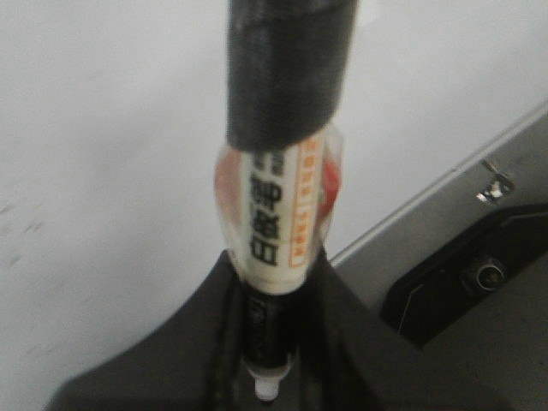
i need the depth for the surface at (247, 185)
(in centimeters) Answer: 8.1 cm
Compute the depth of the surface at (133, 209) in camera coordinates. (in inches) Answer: 9.3 in
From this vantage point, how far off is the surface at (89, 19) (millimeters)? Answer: 166 mm
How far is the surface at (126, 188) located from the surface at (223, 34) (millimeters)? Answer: 96 mm
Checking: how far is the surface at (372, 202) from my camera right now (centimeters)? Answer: 34.5 cm
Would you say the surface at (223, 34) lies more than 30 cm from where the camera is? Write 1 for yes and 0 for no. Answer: 0
